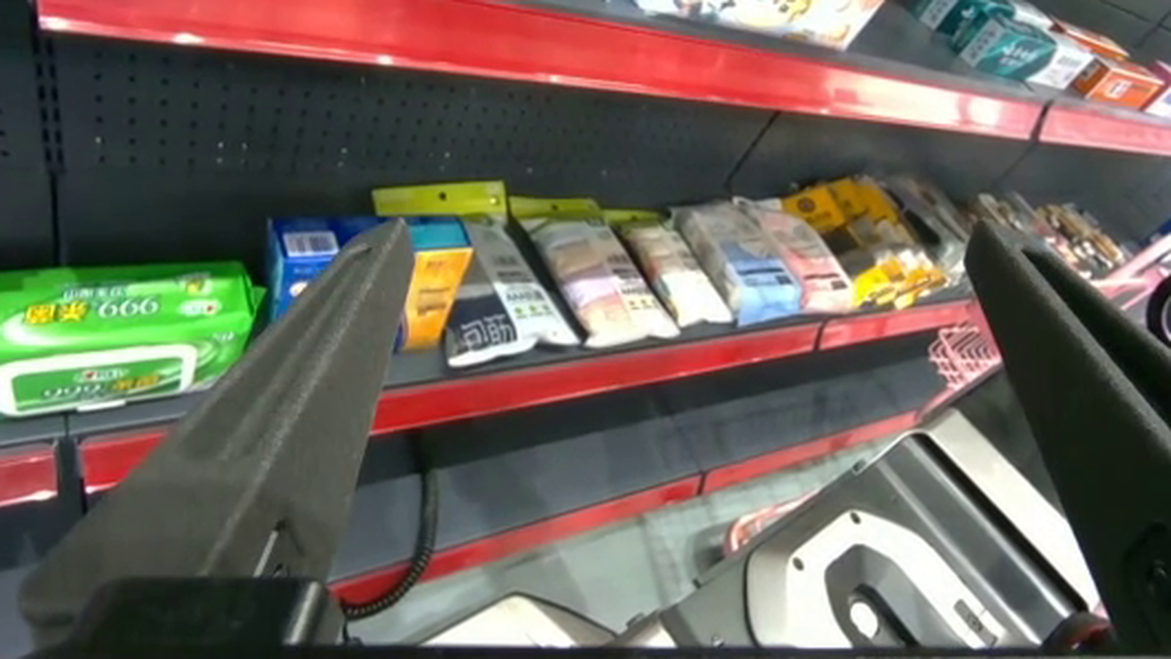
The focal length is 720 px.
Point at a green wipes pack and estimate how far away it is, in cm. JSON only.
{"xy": [62, 339], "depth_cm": 51.7}
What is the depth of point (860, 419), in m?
1.64
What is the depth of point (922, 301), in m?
1.23
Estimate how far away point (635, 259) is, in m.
0.96
